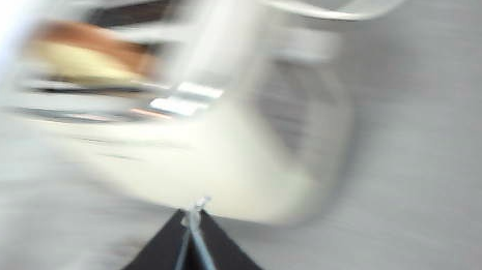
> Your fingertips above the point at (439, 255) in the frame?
yes
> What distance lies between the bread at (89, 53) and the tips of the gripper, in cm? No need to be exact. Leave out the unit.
24
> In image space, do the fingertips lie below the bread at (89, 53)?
yes
